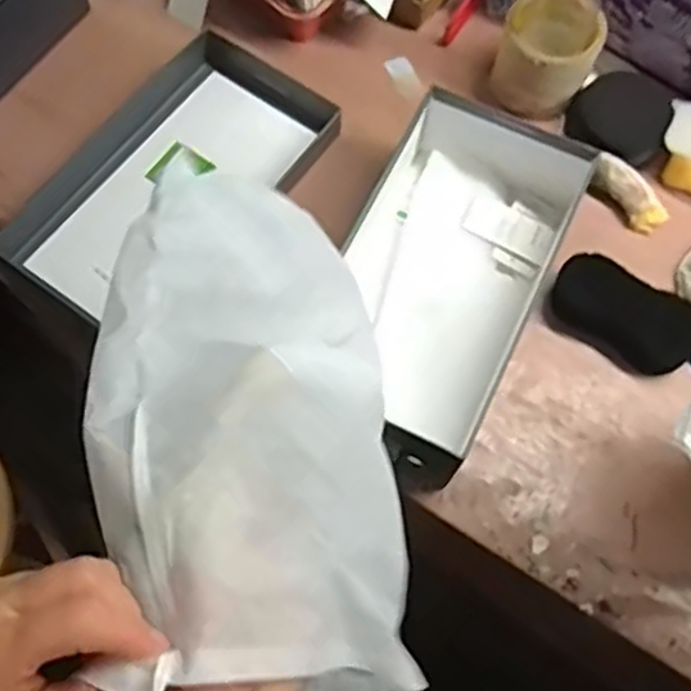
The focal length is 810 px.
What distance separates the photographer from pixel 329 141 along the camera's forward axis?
76.7 cm

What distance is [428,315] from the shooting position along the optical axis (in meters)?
0.719

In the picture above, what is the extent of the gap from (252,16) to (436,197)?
0.954ft

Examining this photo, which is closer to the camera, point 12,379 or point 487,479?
point 487,479

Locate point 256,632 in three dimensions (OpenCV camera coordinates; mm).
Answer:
(-37, 118, 326)

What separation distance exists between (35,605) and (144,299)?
194 millimetres

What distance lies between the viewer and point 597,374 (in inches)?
27.74

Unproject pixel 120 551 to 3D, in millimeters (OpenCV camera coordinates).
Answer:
(-100, 91, 350)

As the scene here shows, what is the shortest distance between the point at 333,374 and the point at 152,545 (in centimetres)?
16.2

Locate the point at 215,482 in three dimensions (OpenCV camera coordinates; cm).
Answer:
(-6.0, 6.3, 36.6)

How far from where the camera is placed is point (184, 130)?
78.4 centimetres

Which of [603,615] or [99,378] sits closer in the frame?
[99,378]

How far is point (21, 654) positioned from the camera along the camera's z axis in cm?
28.8

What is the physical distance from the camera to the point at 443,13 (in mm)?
851

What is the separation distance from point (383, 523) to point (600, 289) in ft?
1.240

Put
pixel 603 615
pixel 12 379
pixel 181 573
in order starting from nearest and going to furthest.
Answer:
pixel 181 573 → pixel 603 615 → pixel 12 379

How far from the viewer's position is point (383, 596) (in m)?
0.399

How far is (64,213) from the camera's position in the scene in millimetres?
741

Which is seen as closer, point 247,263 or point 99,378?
point 99,378

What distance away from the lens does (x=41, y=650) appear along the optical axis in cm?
29.0

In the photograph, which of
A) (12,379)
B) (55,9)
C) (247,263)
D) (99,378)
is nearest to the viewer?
(99,378)

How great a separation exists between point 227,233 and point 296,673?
0.262m

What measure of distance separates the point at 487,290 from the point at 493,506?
0.630 ft
